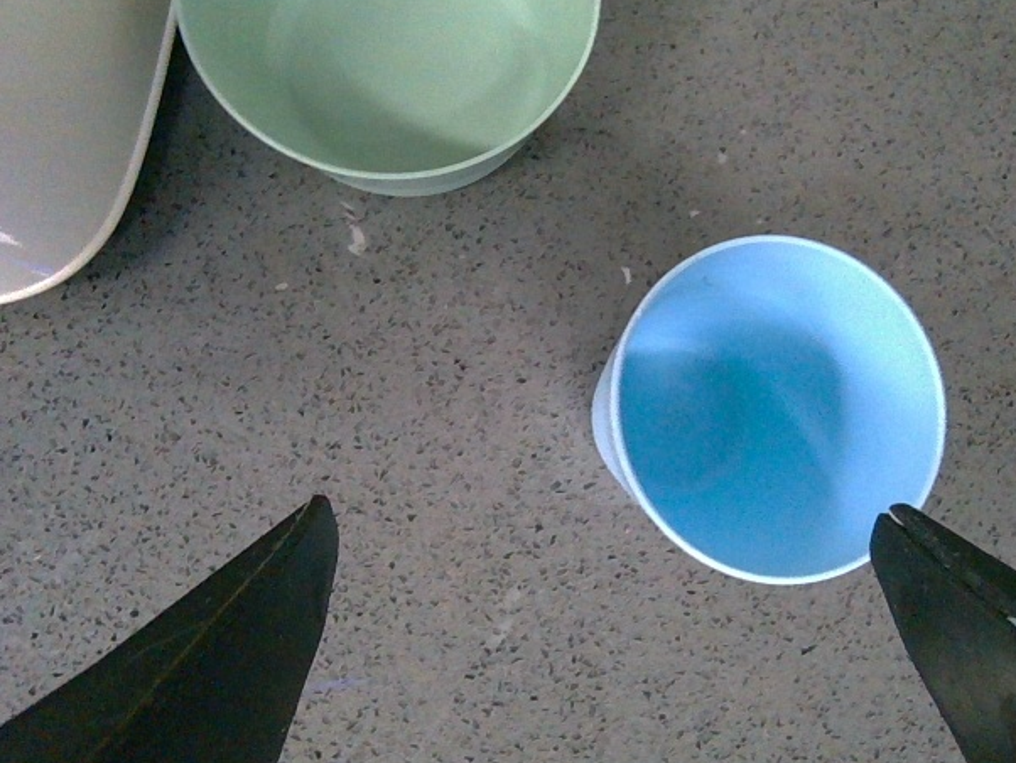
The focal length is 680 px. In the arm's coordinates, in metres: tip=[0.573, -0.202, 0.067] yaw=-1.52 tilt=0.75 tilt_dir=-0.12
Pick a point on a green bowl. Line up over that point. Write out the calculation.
Green bowl: pixel (402, 81)
Spot straight below the gripper: (501, 527)
Error right in the image: about -0.040 m
Error up in the image: about 0.146 m
Image right, in the arm's axes = (cos(yaw), sin(yaw)) = (cos(-1.52), sin(-1.52)) = (0.051, -0.999)
Image up, in the arm's axes = (-sin(yaw), cos(yaw)) = (0.999, 0.051)
Move = error right * image right + error up * image up = -0.040 * (0.051, -0.999) + 0.146 * (0.999, 0.051) = (0.144, 0.047) m
New position = tip + move = (0.573, -0.202) + (0.144, 0.047) = (0.717, -0.155) m
Length of the move = sqrt(0.144^2 + 0.047^2) = 0.151 m
Lined up to begin with (within 0.02 m)? 0.151 >= 0.02, so no
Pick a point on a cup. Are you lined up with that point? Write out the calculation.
Cup: pixel (819, 449)
Spot straight below the gripper: (501, 527)
Error right in the image: about 0.079 m
Error up in the image: about 0.022 m
Image right, in the arm's axes = (cos(yaw), sin(yaw)) = (cos(-1.52), sin(-1.52)) = (0.051, -0.999)
Image up, in the arm's axes = (-sin(yaw), cos(yaw)) = (0.999, 0.051)
Move = error right * image right + error up * image up = 0.079 * (0.051, -0.999) + 0.022 * (0.999, 0.051) = (0.026, -0.078) m
New position = tip + move = (0.573, -0.202) + (0.026, -0.078) = (0.599, -0.280) m
Length of the move = sqrt(0.026^2 + (-0.078)^2) = 0.082 m
Lined up (within 0.02 m)? 0.082 >= 0.02, so no
